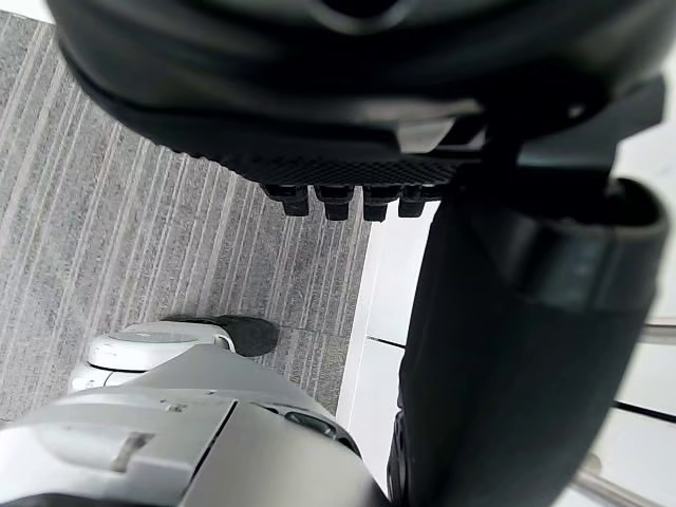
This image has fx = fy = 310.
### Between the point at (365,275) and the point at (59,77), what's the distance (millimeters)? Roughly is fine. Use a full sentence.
The direct distance between the point at (365,275) and the point at (59,77) works out to 640 mm.

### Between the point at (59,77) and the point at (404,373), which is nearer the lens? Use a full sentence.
For the point at (404,373) versus the point at (59,77), closer to the camera is the point at (404,373).

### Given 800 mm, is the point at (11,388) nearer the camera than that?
Yes

